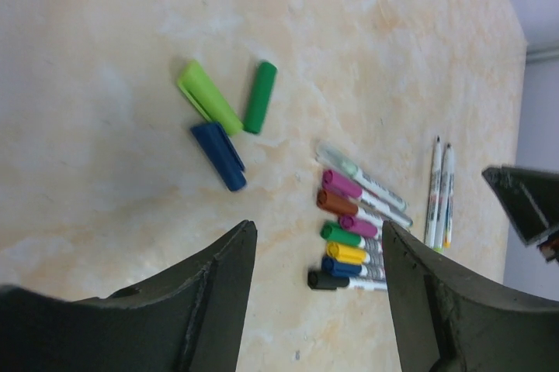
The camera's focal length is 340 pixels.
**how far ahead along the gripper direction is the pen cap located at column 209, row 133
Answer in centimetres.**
About 4.7 cm

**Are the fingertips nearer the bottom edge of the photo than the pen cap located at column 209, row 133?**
Yes

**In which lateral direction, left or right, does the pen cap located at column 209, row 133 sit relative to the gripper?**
Left

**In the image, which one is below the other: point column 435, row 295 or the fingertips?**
Point column 435, row 295

